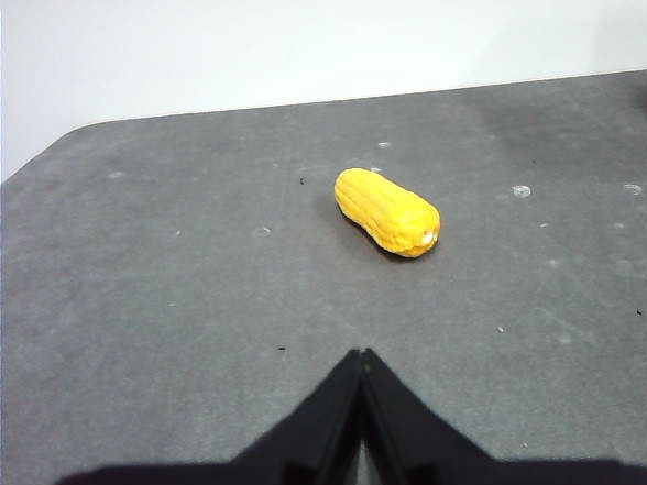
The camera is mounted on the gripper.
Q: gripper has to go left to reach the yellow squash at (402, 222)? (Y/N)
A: N
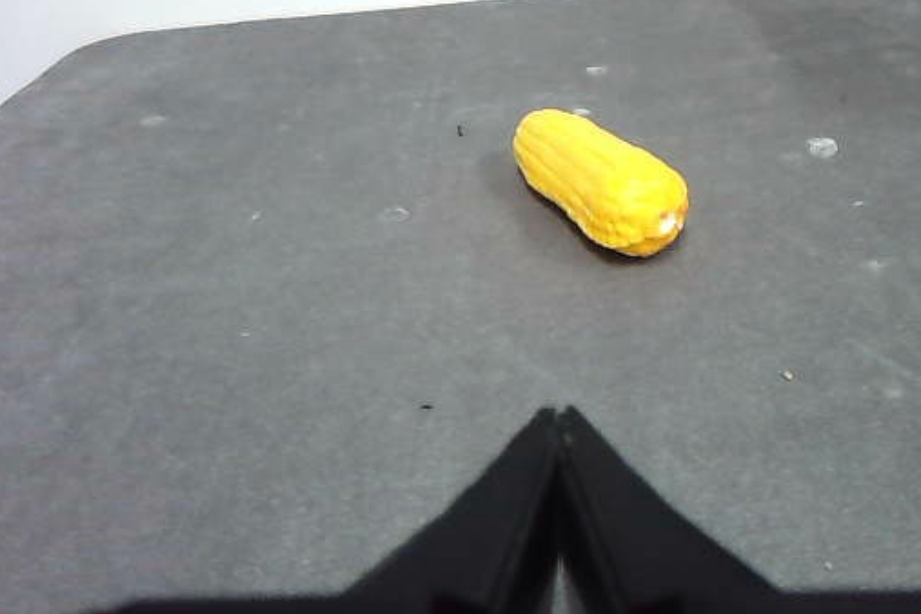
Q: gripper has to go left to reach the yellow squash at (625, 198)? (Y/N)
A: N
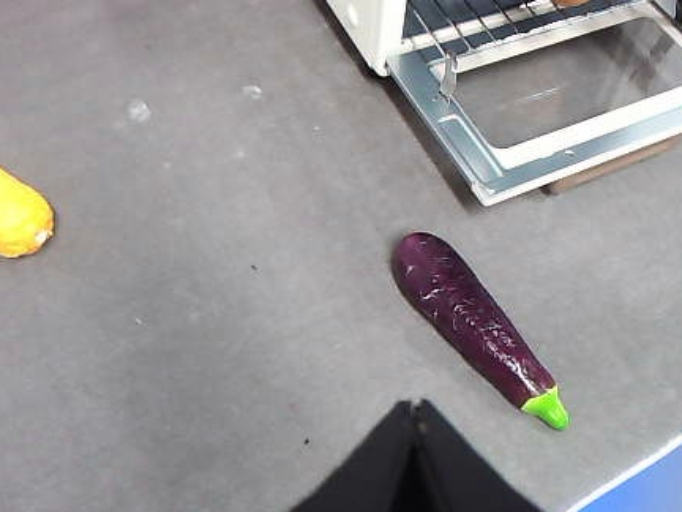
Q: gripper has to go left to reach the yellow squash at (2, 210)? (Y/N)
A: Y
